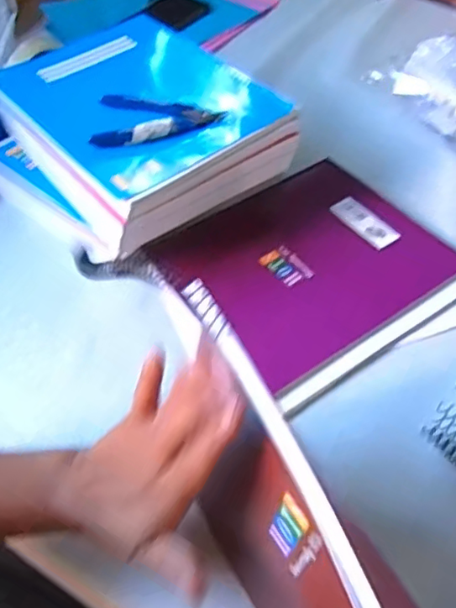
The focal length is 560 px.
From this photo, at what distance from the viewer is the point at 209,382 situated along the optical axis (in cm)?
28.4

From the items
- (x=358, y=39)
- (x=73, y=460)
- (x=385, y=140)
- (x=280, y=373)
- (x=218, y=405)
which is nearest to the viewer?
(x=218, y=405)

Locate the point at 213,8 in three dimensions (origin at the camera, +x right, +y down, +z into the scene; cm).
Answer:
(-2.2, -46.1, 85.9)

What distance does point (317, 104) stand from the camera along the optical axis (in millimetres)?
700

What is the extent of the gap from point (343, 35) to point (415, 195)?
353 millimetres

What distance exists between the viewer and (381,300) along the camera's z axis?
51.6cm

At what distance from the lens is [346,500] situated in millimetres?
409

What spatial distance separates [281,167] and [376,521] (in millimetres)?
330

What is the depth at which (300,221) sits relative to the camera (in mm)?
571

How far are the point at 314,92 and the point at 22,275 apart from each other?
1.423ft

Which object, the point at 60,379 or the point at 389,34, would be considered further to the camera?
the point at 389,34

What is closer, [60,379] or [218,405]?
[218,405]

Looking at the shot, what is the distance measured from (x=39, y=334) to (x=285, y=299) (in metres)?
0.226

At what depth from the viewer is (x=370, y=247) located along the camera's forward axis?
1.820 feet

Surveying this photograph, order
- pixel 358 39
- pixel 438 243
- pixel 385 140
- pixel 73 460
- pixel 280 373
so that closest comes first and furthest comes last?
pixel 73 460, pixel 280 373, pixel 438 243, pixel 385 140, pixel 358 39

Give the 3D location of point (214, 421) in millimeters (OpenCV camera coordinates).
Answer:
(-7, 59, 286)

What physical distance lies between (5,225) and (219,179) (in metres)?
0.248

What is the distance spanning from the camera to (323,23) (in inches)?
33.27

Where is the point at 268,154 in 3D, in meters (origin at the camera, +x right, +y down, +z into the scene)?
(0.037, -0.140, 0.520)

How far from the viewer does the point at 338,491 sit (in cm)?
41.4

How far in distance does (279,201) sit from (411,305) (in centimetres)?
16.8

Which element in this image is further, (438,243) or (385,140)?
(385,140)

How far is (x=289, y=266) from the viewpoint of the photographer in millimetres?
538
